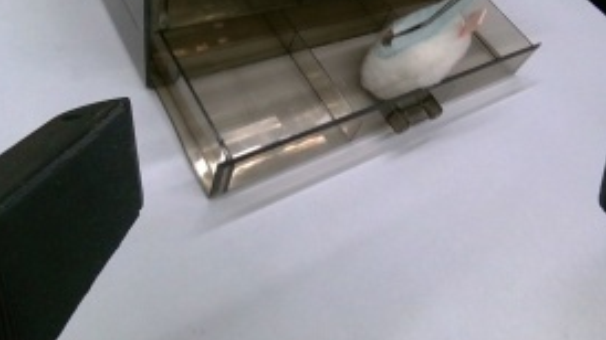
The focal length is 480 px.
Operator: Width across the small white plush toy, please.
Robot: Close to 4 cm.
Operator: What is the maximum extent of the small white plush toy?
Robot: 7 cm.
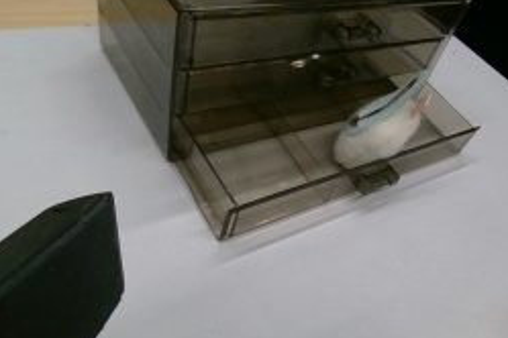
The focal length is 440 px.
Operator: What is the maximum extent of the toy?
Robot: 7 cm.
